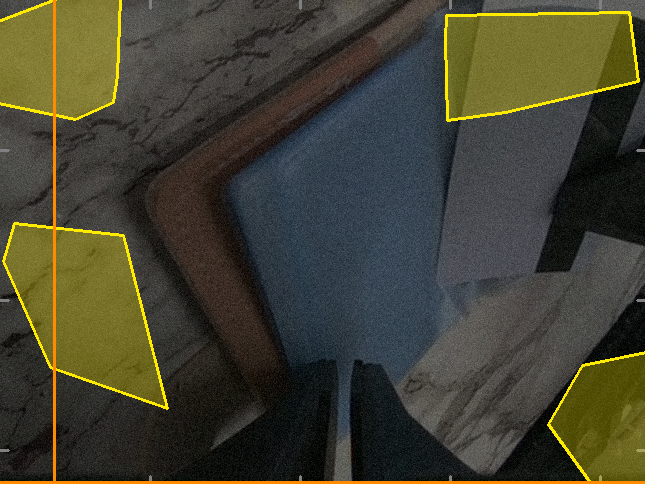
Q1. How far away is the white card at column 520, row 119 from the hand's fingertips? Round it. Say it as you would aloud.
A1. three inches

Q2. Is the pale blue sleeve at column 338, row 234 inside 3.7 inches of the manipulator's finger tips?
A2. yep

